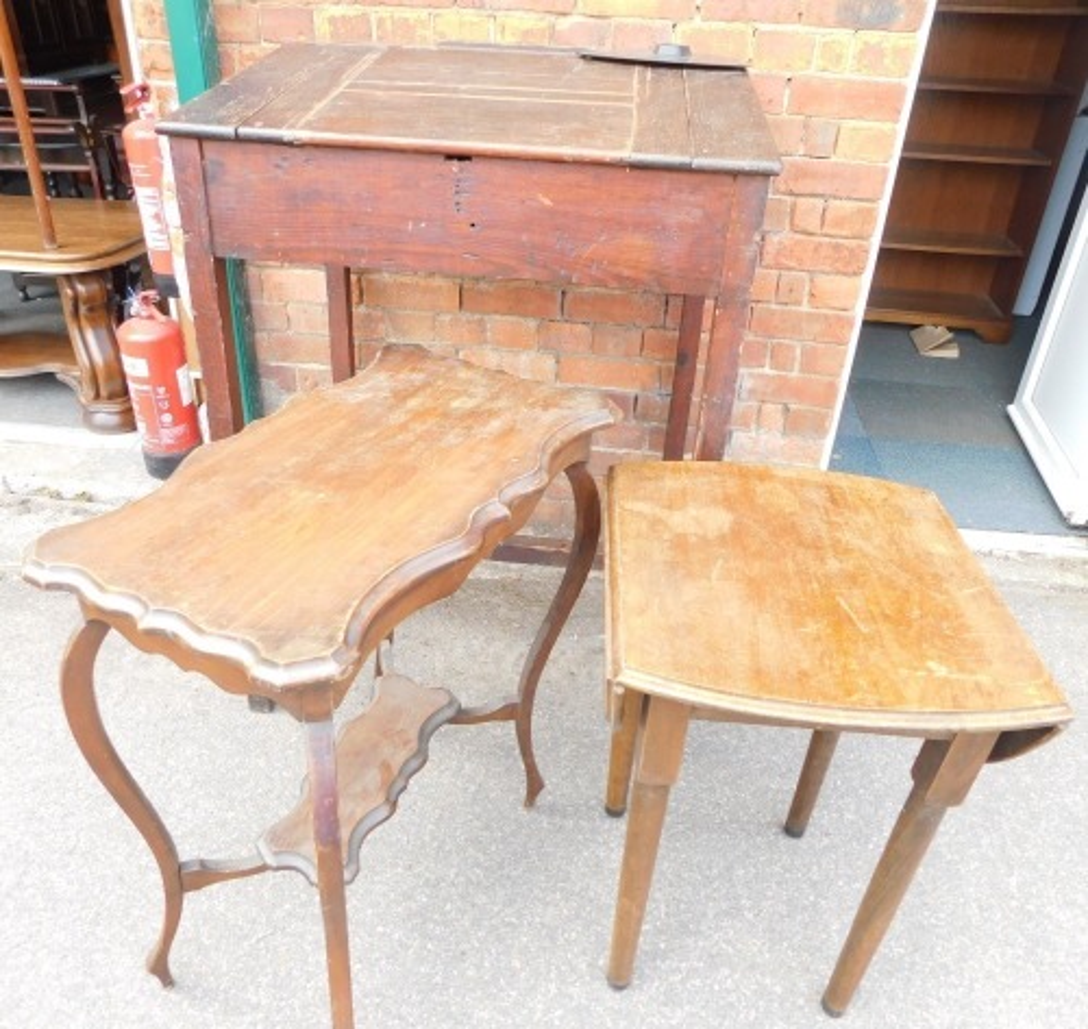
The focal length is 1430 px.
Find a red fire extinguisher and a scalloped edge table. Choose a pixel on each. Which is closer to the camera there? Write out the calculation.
Red fire extinguisher: pixel (149, 183), depth ≈ 296.6 cm
Scalloped edge table: pixel (325, 588), depth ≈ 167.7 cm
Depths: 167.7 < 296.6
Closer: scalloped edge table
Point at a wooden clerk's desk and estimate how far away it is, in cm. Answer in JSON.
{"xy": [477, 188], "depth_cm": 200.9}
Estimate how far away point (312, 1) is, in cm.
257.0
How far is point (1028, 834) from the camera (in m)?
2.466
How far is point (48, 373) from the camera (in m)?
3.845
